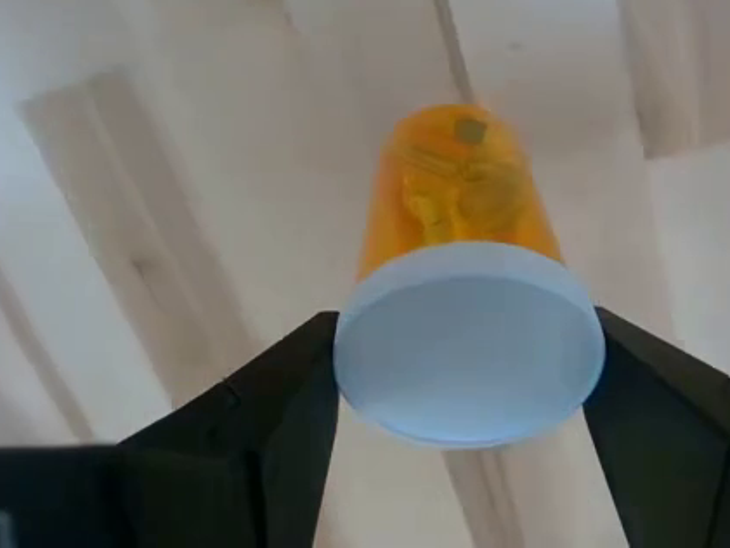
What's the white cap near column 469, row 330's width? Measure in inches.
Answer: 1.7 inches
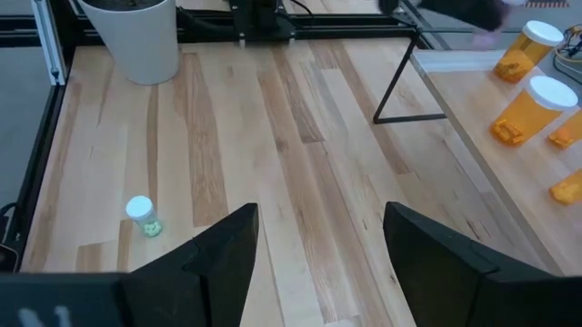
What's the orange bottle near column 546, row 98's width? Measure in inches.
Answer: 1.7 inches
